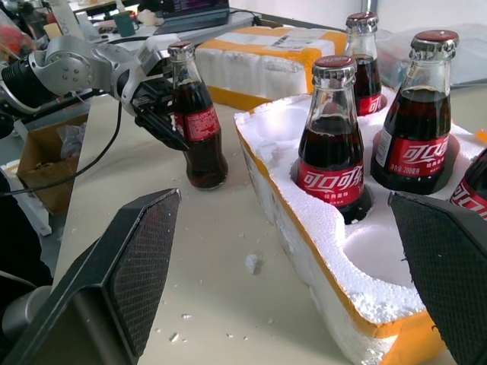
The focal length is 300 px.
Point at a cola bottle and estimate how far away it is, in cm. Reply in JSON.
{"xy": [195, 114], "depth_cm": 33.2}
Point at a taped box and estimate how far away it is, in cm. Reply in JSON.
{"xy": [354, 270], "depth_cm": 17.0}
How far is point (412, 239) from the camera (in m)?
0.088
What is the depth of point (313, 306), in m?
0.250
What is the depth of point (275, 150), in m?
0.273
